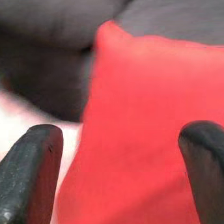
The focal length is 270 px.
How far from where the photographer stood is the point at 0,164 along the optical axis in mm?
68

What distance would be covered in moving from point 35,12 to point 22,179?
41.7cm

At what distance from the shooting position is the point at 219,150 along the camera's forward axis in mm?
74

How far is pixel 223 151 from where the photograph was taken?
0.07 meters

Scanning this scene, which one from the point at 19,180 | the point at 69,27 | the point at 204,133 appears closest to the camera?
the point at 19,180

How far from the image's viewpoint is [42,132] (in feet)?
0.27

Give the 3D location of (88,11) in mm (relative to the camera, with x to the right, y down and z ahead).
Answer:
(-37, -155, 408)

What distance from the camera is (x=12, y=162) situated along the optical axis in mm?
67

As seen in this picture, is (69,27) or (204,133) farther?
(69,27)

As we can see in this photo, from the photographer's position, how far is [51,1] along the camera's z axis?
1.347ft

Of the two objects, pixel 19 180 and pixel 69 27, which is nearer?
pixel 19 180

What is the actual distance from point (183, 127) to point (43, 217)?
5.9 centimetres

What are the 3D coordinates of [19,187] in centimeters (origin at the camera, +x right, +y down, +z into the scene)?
(-2.2, 1.8, 6.0)

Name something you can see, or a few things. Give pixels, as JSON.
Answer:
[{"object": "red pillow", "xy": [167, 153]}]

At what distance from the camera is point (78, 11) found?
0.41 metres

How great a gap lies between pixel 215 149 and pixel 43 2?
0.41 m

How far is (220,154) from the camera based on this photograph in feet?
0.24

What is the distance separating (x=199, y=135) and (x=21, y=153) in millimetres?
55
